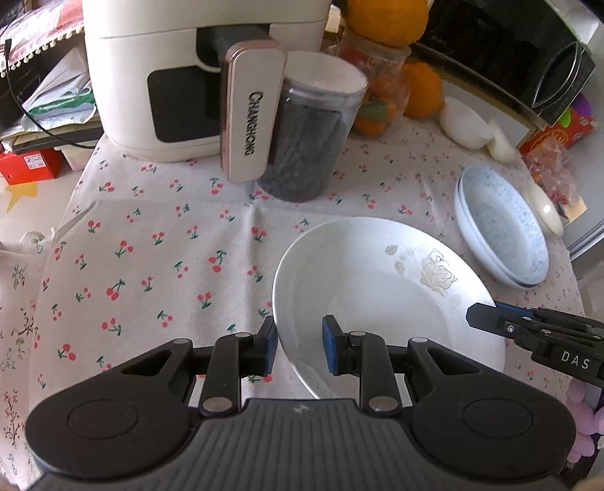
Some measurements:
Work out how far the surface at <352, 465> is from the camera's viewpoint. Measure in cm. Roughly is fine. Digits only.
4
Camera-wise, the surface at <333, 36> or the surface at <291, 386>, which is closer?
surface at <291, 386>
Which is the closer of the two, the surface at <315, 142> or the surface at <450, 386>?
surface at <450, 386>
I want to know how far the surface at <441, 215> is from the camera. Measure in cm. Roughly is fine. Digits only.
29
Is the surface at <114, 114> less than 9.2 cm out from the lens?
No.
